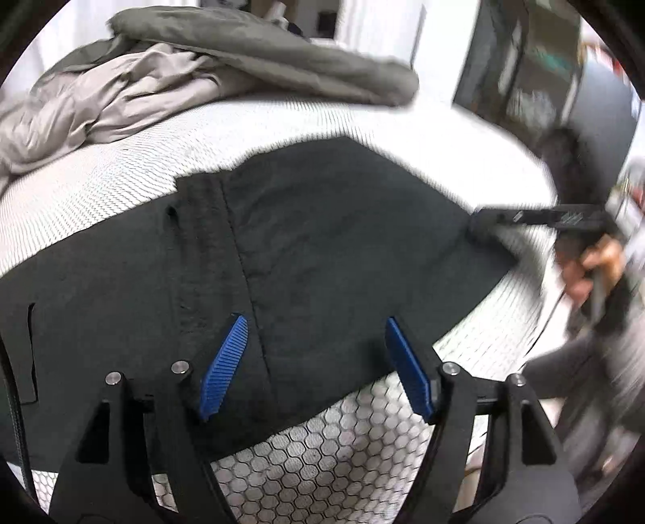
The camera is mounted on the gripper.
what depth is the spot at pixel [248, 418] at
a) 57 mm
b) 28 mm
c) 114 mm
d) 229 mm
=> c
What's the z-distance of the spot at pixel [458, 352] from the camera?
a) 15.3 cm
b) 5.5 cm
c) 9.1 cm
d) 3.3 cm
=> a
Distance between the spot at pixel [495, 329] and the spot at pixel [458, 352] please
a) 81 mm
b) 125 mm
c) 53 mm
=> c
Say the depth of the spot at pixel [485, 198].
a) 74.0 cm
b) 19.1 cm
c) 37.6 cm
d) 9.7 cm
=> c
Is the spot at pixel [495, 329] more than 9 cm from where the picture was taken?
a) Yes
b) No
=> a
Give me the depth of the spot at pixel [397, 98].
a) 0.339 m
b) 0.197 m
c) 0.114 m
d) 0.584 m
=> d
